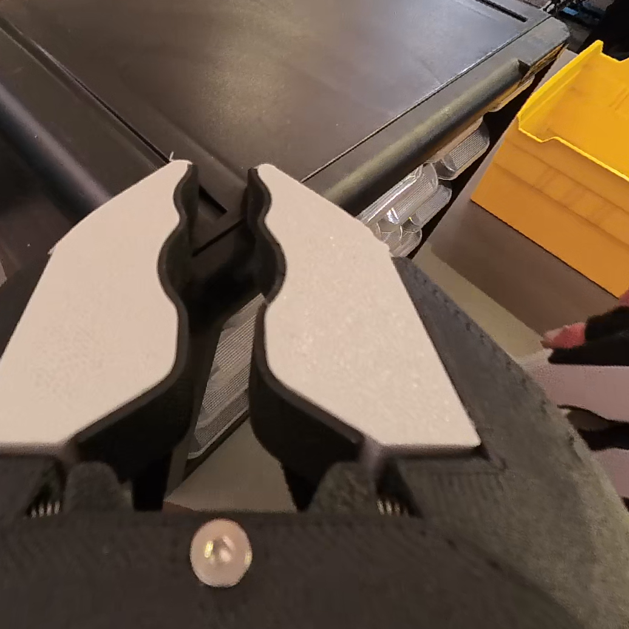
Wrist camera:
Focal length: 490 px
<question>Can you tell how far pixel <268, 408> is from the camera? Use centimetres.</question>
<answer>8 cm</answer>
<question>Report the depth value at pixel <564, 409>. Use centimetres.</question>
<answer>30 cm</answer>
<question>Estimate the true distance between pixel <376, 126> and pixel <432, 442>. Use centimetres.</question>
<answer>13 cm</answer>
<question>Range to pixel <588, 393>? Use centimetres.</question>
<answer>27 cm</answer>
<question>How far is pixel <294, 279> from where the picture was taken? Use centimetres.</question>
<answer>9 cm</answer>
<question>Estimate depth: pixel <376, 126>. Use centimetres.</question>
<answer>17 cm</answer>
